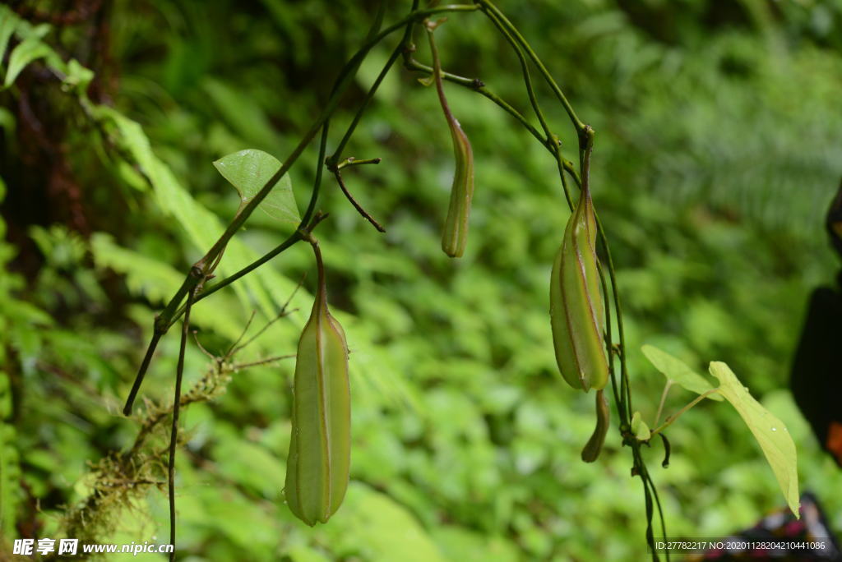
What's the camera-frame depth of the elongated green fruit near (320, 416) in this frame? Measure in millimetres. Looks like 332 millimetres.
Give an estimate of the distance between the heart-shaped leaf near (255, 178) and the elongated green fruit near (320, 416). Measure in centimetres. About 9.9 centimetres apart.
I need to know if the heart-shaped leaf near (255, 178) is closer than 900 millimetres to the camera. Yes
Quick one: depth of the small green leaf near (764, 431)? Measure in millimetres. 372 millimetres.
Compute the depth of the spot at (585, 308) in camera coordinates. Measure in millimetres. About 347 millimetres.
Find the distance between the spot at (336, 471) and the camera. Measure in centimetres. I'd estimate 33.5 centimetres.
